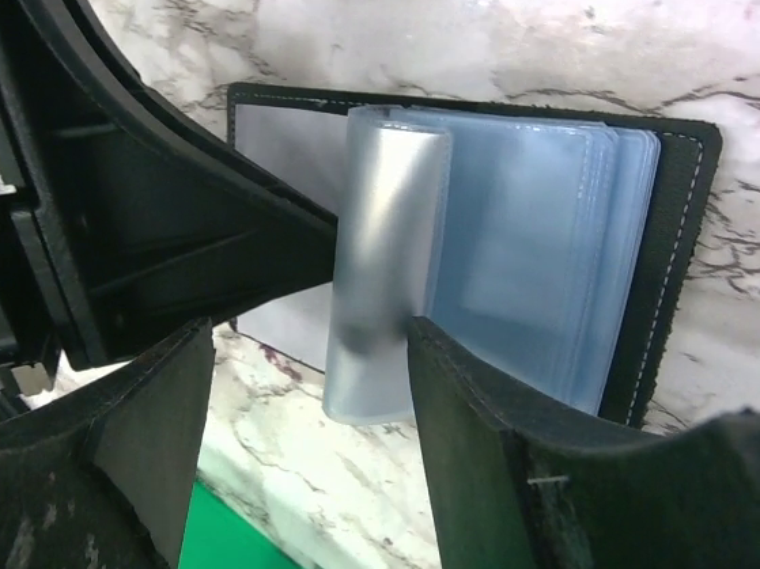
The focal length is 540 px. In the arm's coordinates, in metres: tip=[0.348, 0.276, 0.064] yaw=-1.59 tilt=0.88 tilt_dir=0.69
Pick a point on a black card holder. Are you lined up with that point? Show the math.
Black card holder: at (688, 141)
Spot straight below the gripper: (333, 316)
Gap right in the image: about 0.079 m
Gap up in the image: about 0.050 m
Image right, in the arm's axes = (cos(yaw), sin(yaw)) = (cos(-1.59), sin(-1.59)) = (-0.019, -1.000)
Image up, in the arm's axes = (-sin(yaw), cos(yaw)) = (1.000, -0.019)
Move = gap right * image right + gap up * image up = 0.079 * (-0.019, -1.000) + 0.050 * (1.000, -0.019) = (0.048, -0.080) m
Goal = tip + move = (0.348, 0.276) + (0.048, -0.080) = (0.396, 0.196) m
Distance to move = sqrt(0.048^2 + (-0.080)^2) = 0.093 m
Lined up (within 0.02 m)? 0.093 >= 0.02, so no
